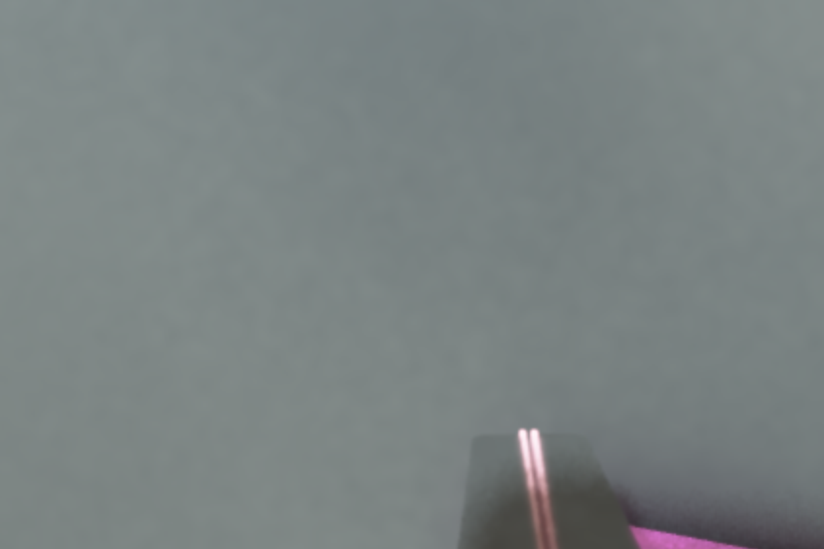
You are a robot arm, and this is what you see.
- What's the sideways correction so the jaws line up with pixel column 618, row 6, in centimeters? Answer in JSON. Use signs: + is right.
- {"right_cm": 1.3}
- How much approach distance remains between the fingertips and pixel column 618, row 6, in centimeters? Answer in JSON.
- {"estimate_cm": 3.1}
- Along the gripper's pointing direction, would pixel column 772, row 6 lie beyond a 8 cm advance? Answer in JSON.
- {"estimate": false}
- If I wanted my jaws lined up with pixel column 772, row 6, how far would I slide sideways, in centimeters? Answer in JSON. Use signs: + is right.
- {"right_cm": 3.3}
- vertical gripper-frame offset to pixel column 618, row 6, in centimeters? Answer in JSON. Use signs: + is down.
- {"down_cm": -4.5}
